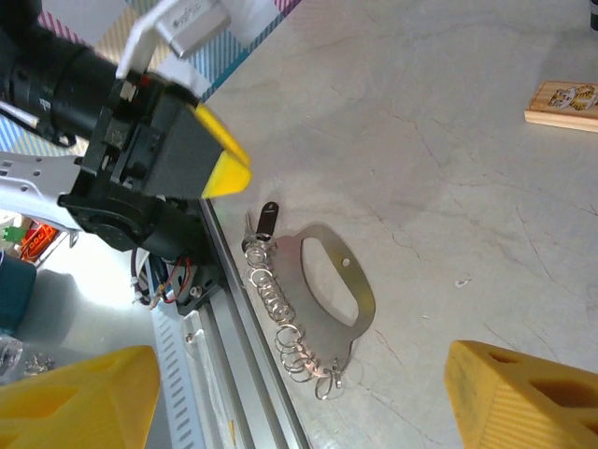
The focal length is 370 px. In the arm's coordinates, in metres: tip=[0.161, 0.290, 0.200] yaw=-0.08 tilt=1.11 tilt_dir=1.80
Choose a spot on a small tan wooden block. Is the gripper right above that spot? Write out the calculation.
Small tan wooden block: at (565, 105)
Going straight down, the gripper lands at: (461, 418)
Error right in the picture: about 0.120 m
Error up in the picture: about 0.190 m
Picture right, in the arm's axes = (cos(yaw), sin(yaw)) = (cos(-0.08), sin(-0.08)) = (0.997, -0.080)
Picture up, in the arm's axes = (-sin(yaw), cos(yaw)) = (0.080, 0.997)
Move = error right * picture right + error up * picture up = 0.120 * (0.997, -0.080) + 0.190 * (0.080, 0.997) = (0.135, 0.180) m
Target = tip + move = (0.161, 0.290) + (0.135, 0.180) = (0.296, 0.470) m
Length of the move = sqrt(0.135^2 + 0.180^2) = 0.225 m
Lined up (within 0.02 m)? 0.225 >= 0.02, so no
